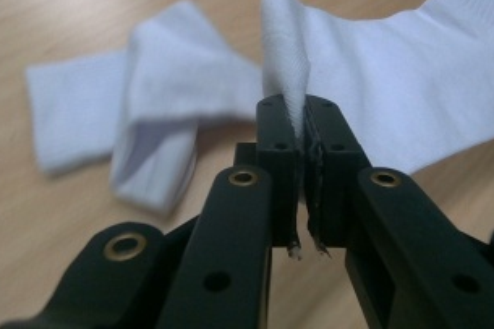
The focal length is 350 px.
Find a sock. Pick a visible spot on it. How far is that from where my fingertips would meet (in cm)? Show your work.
Where the fingertips would meet: pixel (302, 140), depth ≈ 11.2 cm
Sock: pixel (123, 104), depth ≈ 16.9 cm
Forward = object depth - fingertip depth = 16.9 - 11.2 = 5.7 cm
Right of the fingertips ≈ -8.0 cm
Down from the fingertips ≈ -1.6 cm
Straight-line distance = sqrt(forward^2 + right^2 + down^2) = sqrt(5.7^2 + (-8.0)^2 + (-1.6)^2) = 10.0 cm
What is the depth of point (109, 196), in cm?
17.0
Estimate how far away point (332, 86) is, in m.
0.154
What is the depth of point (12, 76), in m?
0.203
